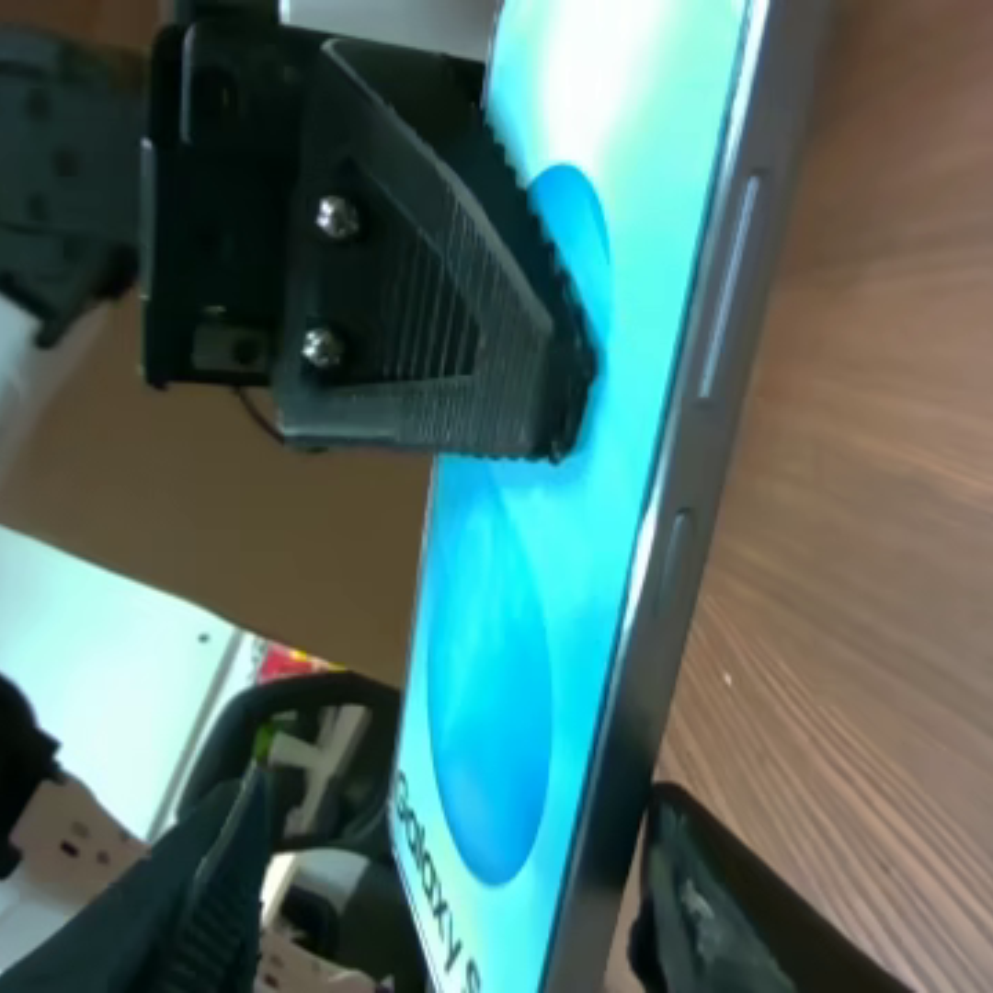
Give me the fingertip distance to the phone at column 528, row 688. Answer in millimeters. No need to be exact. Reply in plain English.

roughly 26 mm

